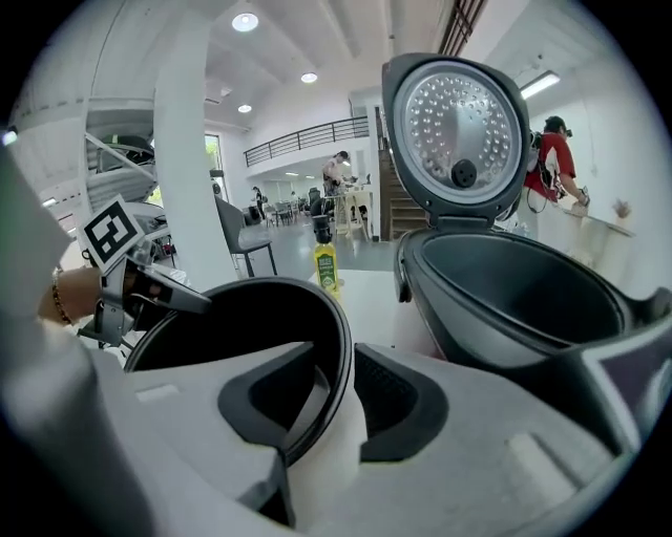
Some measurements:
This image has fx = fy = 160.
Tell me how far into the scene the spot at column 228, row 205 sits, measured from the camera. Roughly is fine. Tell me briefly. The distance between the lens and the spot at column 228, row 205 is 85 cm.
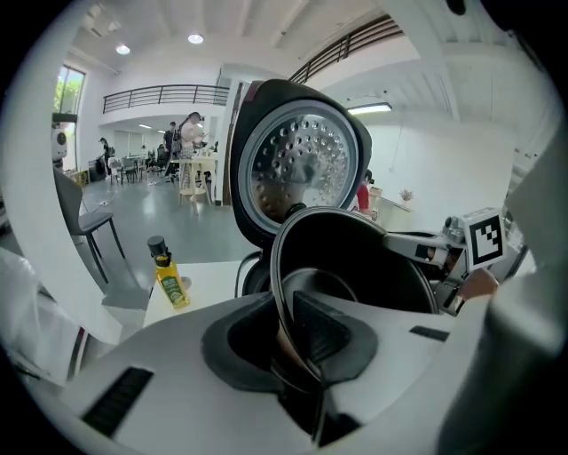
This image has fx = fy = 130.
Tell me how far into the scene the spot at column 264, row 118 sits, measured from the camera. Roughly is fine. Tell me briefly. The distance between the lens and the spot at column 264, row 118 is 13 cm.
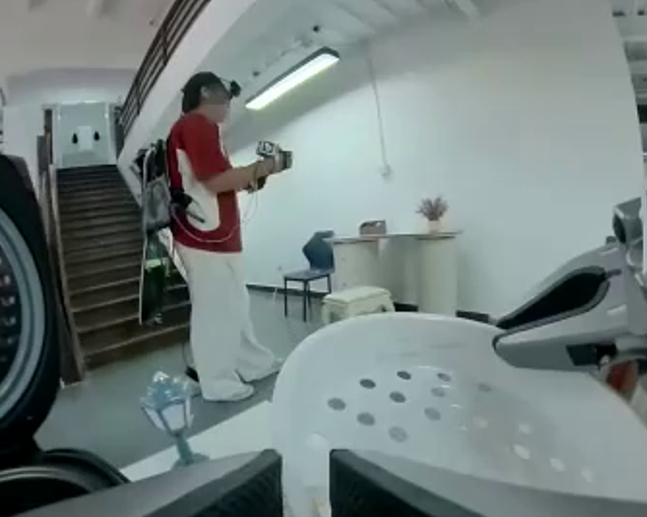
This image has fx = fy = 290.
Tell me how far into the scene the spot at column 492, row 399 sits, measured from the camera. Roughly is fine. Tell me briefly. The distance between the lens and the spot at column 492, row 399 is 16 cm.
